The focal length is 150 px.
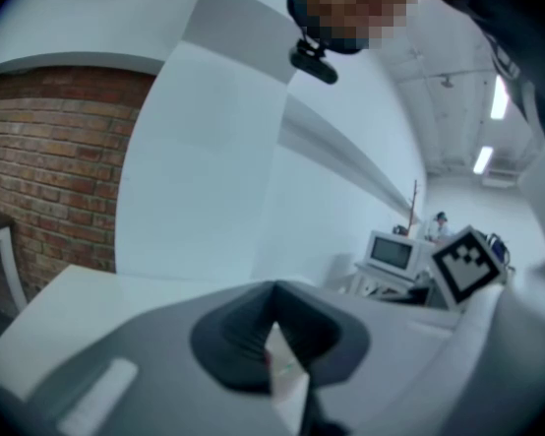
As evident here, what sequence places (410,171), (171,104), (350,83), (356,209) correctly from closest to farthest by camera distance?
(171,104) → (350,83) → (356,209) → (410,171)

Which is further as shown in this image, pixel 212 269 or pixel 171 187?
pixel 212 269

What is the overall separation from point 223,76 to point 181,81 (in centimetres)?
12.4

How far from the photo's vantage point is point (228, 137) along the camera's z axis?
0.368m

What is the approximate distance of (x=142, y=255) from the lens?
315 millimetres

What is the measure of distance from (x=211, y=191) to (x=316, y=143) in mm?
668

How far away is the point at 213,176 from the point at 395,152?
1709mm

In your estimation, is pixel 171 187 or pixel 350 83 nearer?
pixel 171 187

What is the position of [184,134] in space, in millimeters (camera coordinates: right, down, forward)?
(-227, -211, 312)

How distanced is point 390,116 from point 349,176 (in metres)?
0.925

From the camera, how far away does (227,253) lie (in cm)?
43.4

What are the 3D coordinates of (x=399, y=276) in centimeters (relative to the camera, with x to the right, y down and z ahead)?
(77.5, 37.0, 71.7)

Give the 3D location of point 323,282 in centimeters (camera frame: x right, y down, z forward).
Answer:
(38.3, 49.9, 105.8)

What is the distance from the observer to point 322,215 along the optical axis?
89.0 cm

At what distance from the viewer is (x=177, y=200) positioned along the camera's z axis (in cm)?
34.0

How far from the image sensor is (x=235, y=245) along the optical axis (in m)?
0.442

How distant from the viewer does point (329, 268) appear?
41.44 inches

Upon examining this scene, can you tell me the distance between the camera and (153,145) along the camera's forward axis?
0.282 metres

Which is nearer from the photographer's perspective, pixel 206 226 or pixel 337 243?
pixel 206 226

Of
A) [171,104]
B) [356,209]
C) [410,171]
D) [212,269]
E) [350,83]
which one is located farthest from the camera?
[410,171]

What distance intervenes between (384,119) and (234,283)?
1.619 m

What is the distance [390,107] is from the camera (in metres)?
1.049

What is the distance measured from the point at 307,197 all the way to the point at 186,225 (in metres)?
0.622
